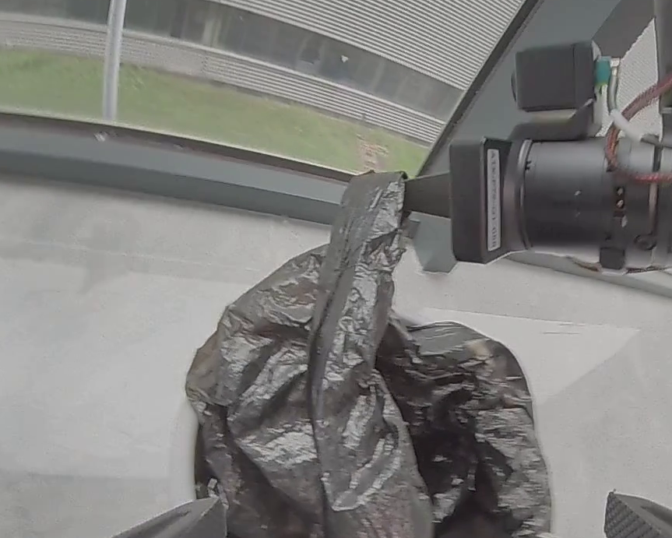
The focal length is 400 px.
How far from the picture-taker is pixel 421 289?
66.7cm

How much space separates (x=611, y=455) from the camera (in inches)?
21.96

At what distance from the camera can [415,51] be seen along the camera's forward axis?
536 mm

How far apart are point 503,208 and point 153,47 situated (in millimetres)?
532

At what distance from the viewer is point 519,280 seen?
0.800 meters

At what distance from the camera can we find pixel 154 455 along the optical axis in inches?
14.19

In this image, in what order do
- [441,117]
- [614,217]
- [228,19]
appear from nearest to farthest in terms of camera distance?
[614,217]
[228,19]
[441,117]

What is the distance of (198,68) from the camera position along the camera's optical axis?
526mm

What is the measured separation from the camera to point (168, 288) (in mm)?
496

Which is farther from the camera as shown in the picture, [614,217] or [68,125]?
[68,125]

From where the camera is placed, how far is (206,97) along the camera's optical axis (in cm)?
56.0

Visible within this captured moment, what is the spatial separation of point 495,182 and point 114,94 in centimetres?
57.8

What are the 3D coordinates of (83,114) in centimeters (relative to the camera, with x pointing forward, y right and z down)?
(54.2, -37.6, -22.8)

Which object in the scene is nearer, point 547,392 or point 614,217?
point 614,217

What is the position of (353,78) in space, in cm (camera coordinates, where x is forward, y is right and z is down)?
(56.2, 1.8, -27.7)

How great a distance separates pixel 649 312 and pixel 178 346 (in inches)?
47.47

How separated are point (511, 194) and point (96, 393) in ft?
1.376

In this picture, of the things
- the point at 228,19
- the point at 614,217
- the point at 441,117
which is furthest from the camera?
the point at 441,117

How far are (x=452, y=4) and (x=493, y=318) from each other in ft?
1.693

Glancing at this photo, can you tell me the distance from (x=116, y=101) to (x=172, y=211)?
0.181 meters

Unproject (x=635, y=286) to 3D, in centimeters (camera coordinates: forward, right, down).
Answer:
(101.9, 90.3, 4.2)

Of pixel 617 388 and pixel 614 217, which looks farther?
pixel 617 388

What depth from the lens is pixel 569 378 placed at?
0.650 metres
